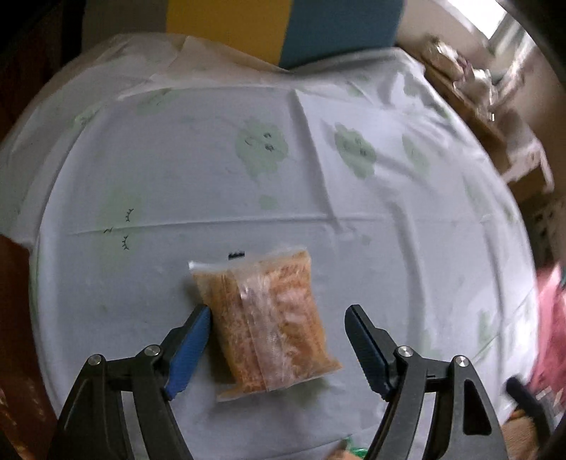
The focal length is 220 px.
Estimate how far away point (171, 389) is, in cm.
5.9
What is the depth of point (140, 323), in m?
0.109
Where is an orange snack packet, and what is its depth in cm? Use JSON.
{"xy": [269, 326], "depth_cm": 10.1}
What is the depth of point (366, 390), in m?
0.121
